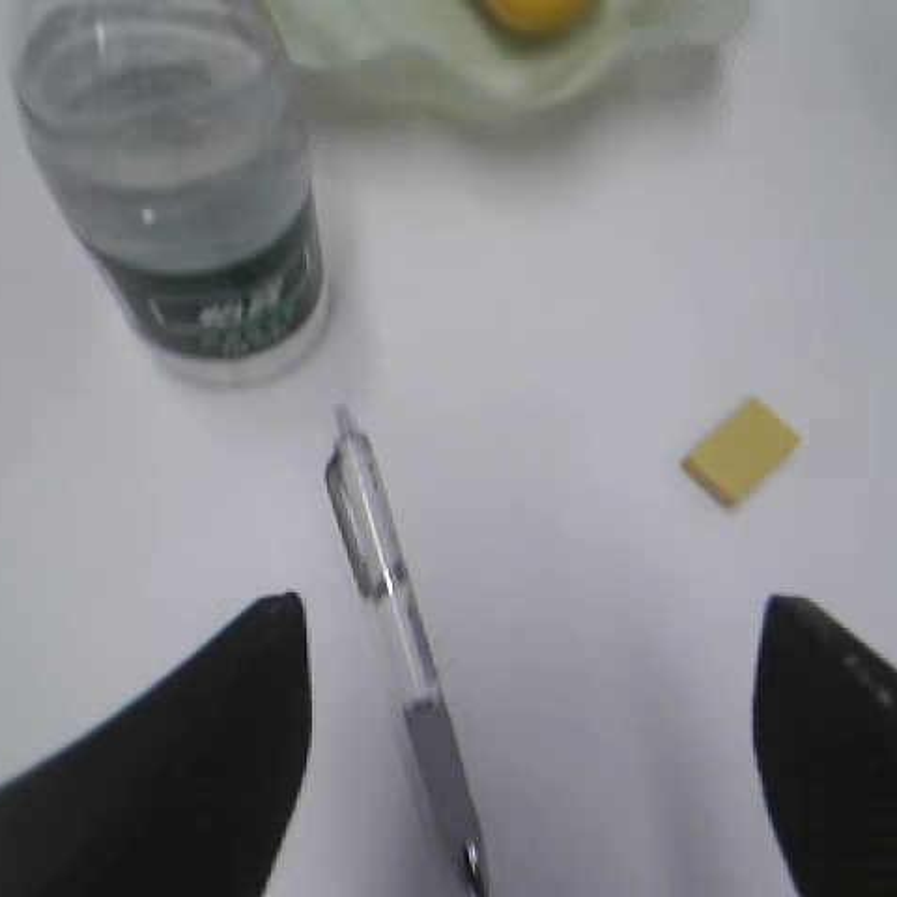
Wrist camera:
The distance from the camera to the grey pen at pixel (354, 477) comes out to 0.274 m.
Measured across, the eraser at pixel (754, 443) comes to 0.020 m.
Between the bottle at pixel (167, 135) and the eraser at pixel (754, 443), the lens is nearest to the bottle.
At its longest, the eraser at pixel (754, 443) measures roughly 0.033 m.
